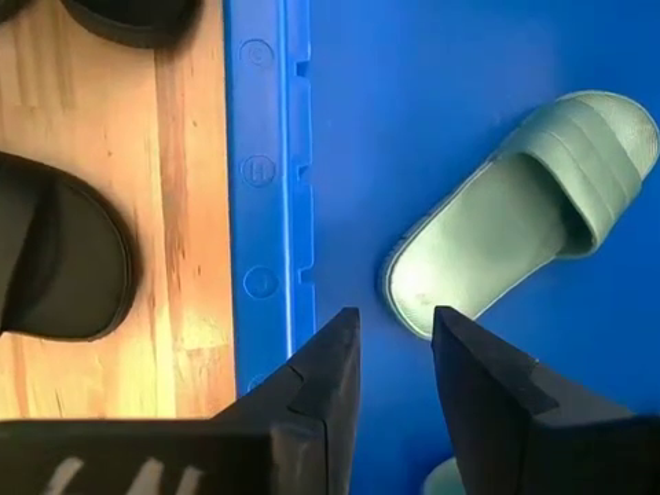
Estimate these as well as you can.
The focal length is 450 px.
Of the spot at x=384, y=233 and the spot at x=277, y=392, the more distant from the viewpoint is the spot at x=384, y=233.
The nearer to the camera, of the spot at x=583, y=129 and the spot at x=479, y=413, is the spot at x=479, y=413.
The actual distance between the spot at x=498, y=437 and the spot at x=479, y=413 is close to 0.007 metres.
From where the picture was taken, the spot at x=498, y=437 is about 0.067 metres away.
